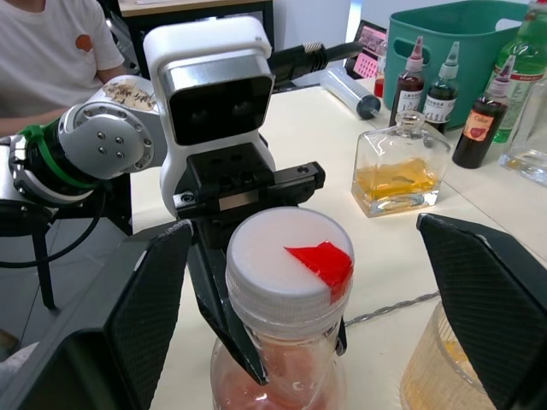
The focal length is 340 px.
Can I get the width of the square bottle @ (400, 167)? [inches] 4.7 inches
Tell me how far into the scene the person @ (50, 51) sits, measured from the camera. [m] 0.867 metres
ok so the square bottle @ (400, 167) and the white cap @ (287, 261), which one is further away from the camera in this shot The square bottle
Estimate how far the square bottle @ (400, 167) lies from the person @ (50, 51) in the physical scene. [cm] 95.1 centimetres
